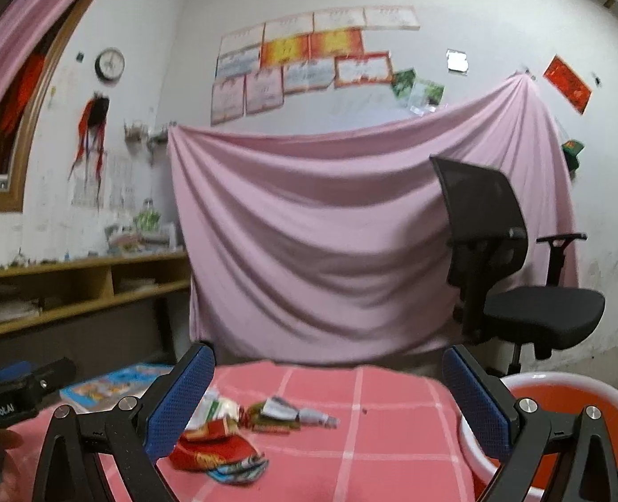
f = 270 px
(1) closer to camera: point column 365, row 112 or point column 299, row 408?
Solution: point column 299, row 408
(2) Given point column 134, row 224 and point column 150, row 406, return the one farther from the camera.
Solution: point column 134, row 224
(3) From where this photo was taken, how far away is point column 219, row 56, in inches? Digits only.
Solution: 49.8
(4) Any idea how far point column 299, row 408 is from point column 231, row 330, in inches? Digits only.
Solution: 34.3
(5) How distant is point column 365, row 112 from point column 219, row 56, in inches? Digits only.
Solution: 38.1
